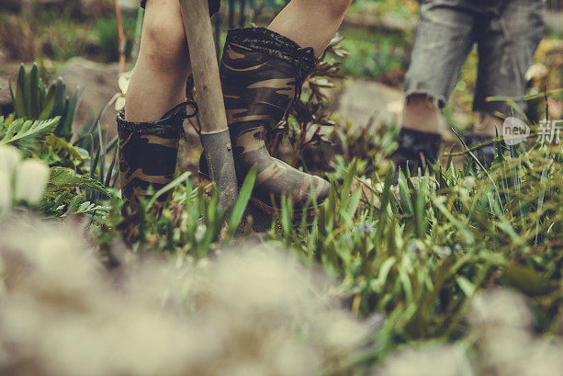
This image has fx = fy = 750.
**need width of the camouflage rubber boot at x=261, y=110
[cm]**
10.2

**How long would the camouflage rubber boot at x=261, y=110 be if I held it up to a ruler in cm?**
25.4

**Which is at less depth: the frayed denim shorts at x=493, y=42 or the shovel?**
shovel

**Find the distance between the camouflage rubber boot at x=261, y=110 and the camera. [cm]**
104.7

